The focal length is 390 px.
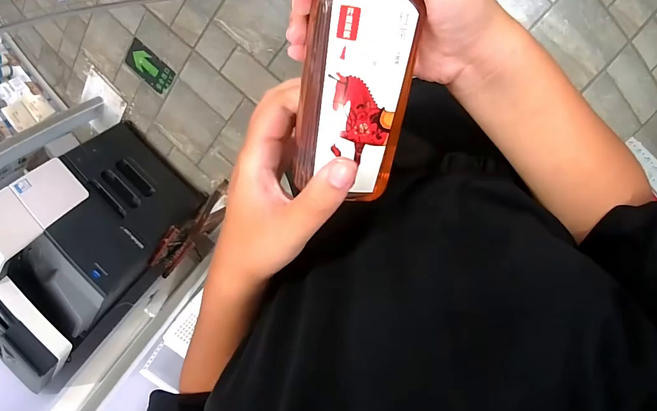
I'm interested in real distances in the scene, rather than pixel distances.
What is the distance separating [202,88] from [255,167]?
1.455 meters

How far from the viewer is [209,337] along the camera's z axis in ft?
1.018

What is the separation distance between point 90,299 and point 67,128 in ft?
3.420

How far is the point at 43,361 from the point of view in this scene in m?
0.966

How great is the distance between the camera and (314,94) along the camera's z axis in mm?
201

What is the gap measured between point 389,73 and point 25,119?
208.4cm

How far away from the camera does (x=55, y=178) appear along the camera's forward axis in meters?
1.252

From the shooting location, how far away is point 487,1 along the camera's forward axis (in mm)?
169

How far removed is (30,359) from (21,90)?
1486mm

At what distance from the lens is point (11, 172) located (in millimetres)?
1595

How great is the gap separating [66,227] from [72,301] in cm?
28.6

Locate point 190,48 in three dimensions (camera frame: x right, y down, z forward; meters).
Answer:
(-0.571, -0.635, 1.443)

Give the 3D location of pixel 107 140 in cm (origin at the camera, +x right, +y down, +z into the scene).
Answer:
(-94.9, -25.3, 146.6)

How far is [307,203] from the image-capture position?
21.8 centimetres

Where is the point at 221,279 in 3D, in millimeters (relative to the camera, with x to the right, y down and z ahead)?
(-79, 56, 281)

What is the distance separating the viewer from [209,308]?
0.999 feet

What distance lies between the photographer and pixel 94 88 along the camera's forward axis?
5.372 ft

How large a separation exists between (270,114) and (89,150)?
152.7 centimetres
